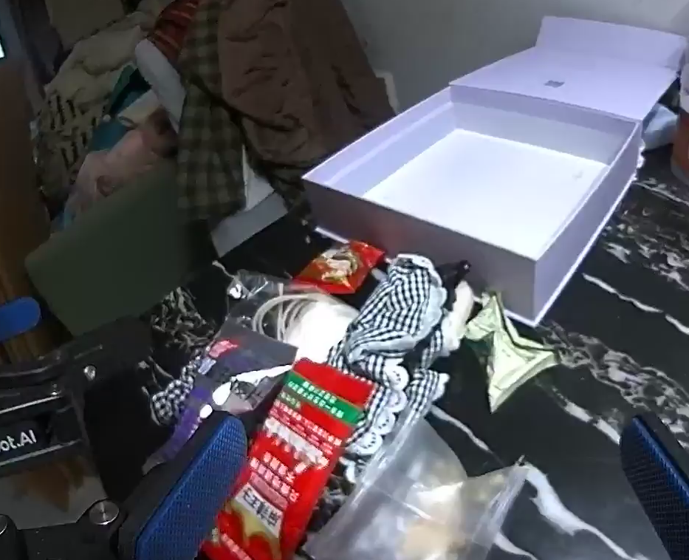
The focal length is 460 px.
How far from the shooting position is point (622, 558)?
0.161m

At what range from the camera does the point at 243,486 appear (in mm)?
236

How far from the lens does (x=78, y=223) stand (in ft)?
3.178

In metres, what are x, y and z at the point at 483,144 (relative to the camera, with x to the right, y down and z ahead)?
(0.146, -0.148, 0.461)

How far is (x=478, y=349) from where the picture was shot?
26.7 centimetres

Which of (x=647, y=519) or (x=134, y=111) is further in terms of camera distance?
(x=134, y=111)

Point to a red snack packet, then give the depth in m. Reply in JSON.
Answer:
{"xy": [288, 478], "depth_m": 0.220}

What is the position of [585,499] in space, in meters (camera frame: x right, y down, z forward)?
(0.119, 0.116, 0.191)

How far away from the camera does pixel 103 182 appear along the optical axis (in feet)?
3.534

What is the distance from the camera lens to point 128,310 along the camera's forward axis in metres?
1.118

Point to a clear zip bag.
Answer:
(436, 522)

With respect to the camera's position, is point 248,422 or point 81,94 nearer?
point 248,422

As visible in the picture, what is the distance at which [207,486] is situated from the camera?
3.71 inches

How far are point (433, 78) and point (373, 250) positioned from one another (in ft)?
2.219

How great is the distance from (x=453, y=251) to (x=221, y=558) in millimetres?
243

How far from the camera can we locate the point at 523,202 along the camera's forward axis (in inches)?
14.68

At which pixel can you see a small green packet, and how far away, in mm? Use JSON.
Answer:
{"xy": [509, 352], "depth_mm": 259}

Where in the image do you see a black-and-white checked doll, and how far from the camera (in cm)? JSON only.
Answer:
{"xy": [402, 326], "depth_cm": 24.2}

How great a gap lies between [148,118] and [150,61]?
0.315 metres

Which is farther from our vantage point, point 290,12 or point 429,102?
point 290,12

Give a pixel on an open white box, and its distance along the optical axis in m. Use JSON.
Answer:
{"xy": [480, 175], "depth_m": 0.420}

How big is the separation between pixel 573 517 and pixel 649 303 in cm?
16.5
